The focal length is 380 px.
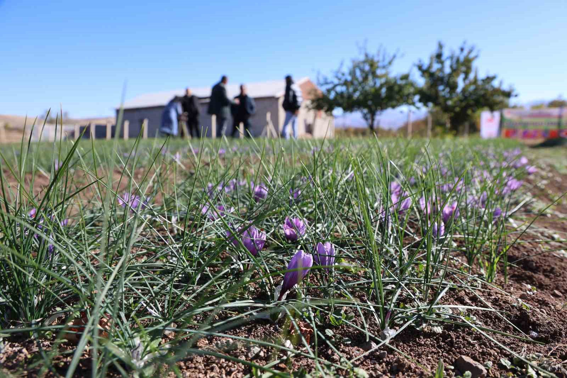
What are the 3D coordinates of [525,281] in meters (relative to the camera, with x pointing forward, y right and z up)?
(1.21, 0.77, -0.29)

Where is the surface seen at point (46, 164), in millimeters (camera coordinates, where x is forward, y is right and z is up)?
(3295, -2043, 216)

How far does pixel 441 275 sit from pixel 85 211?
39.8 inches

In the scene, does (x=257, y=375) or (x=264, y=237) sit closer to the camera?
(x=257, y=375)

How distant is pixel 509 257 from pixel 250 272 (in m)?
1.15

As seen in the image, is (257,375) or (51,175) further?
(51,175)

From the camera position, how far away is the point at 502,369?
773 millimetres

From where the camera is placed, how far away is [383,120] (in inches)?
1135

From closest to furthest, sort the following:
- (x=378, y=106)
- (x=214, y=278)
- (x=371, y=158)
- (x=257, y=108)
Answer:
(x=214, y=278)
(x=371, y=158)
(x=378, y=106)
(x=257, y=108)

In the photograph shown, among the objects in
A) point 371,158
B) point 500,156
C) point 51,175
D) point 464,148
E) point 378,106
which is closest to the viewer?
point 51,175

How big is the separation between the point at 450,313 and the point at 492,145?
6219 mm

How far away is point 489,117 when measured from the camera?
76.7 feet

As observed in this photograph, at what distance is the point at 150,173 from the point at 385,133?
5.59m

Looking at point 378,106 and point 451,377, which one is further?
point 378,106

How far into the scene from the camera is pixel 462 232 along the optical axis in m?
1.32

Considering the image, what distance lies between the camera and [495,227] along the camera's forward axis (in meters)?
1.48

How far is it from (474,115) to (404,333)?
30.6m

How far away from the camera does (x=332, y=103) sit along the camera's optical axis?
64.7 feet

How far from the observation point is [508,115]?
63.1 ft

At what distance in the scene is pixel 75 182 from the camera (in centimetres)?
136

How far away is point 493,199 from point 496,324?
0.58m

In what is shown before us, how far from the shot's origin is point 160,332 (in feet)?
2.11

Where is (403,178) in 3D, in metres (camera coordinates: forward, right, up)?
(1.27, 0.40, 0.03)
